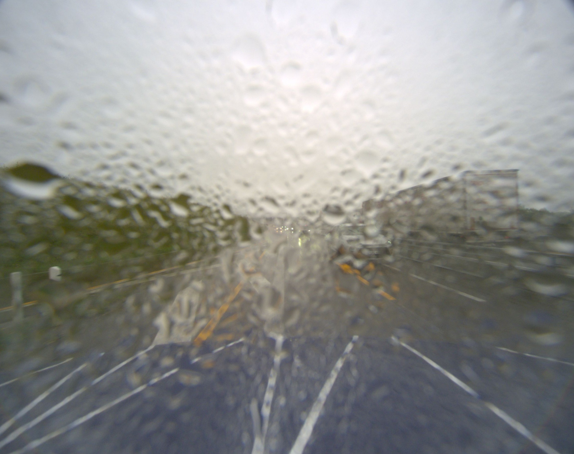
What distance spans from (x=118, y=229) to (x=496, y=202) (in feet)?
78.8

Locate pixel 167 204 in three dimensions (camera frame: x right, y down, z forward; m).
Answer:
(-16.66, -3.16, 29.69)

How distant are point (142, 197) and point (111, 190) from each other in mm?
3252

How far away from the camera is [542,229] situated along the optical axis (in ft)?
30.6

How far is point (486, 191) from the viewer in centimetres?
965

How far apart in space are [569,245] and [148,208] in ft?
105

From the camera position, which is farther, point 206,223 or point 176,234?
point 206,223

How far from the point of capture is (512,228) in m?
9.15

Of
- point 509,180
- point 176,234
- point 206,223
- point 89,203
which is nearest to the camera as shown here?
point 509,180

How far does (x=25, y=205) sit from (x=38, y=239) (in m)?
4.20

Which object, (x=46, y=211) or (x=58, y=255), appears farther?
(x=46, y=211)

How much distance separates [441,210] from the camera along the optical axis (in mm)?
12379

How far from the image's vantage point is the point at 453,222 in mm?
11519

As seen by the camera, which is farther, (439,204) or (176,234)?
(176,234)

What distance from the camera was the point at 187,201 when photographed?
39230 millimetres

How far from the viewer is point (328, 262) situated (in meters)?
9.66

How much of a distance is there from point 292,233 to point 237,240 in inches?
643

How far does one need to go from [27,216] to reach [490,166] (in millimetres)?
25399

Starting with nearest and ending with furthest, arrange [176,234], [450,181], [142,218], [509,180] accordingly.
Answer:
1. [509,180]
2. [450,181]
3. [142,218]
4. [176,234]

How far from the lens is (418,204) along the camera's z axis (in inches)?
573

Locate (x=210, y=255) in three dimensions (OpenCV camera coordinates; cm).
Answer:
(-488, 177, 1353)

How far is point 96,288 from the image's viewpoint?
6.45 meters

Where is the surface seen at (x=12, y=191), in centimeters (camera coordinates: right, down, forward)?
(-1868, -237, 1433)
